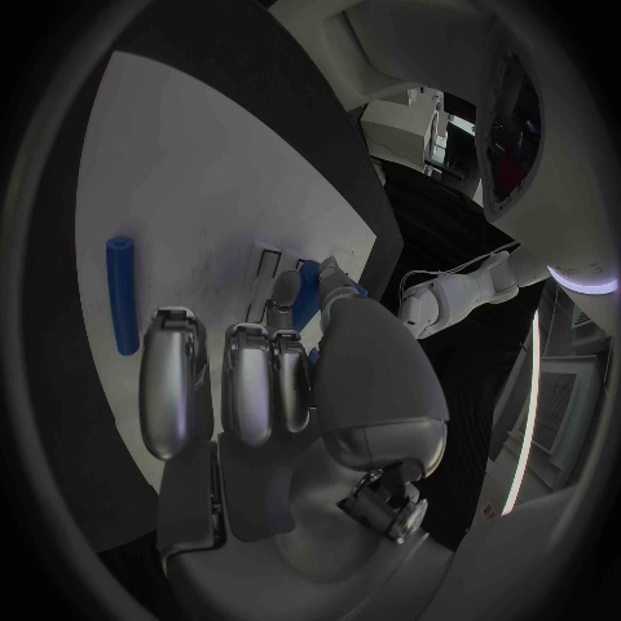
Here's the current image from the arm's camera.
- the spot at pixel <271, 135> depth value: 9 centimeters
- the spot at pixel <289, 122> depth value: 10 centimeters
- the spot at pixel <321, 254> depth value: 20 centimeters
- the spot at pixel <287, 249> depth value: 16 centimeters
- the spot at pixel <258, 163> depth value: 10 centimeters
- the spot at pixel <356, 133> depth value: 16 centimeters
